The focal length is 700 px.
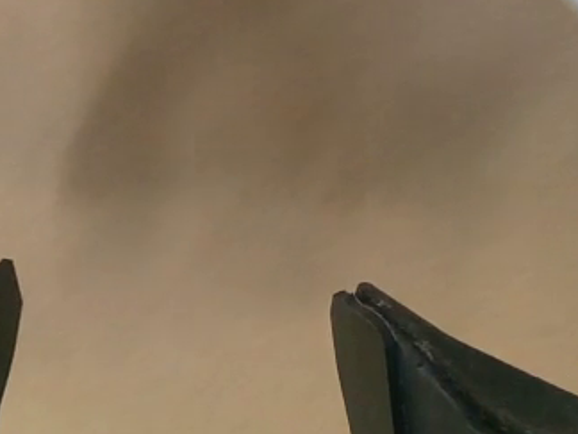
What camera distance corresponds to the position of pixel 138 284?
18.3 centimetres

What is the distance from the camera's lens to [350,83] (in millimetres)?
163

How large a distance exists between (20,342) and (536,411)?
148 mm

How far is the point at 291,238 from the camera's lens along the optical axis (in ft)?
0.590

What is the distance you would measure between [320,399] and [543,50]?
0.357 ft

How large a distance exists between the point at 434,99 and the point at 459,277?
0.161ft

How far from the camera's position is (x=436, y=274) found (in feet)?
0.613

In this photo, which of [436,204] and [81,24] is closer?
[81,24]

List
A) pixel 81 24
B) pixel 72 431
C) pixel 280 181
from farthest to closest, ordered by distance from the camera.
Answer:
pixel 72 431
pixel 280 181
pixel 81 24

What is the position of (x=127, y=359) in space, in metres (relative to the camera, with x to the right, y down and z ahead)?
(-0.046, 0.040, 0.194)

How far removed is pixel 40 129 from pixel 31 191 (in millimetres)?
17

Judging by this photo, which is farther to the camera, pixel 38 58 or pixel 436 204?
pixel 436 204

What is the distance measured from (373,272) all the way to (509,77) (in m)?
0.058

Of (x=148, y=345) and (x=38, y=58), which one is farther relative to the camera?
(x=148, y=345)

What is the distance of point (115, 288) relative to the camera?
18.3 cm

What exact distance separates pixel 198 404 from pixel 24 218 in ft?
0.243

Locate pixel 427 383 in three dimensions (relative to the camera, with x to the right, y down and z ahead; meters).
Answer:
(0.018, 0.022, 0.098)

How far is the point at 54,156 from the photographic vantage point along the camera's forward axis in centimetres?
16.6

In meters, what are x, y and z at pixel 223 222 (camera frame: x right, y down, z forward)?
(-0.017, 0.001, 0.177)

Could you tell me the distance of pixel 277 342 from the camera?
0.193 meters

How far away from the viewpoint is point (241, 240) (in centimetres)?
17.9

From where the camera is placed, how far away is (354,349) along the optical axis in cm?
13.8

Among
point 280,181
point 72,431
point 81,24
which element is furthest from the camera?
point 72,431
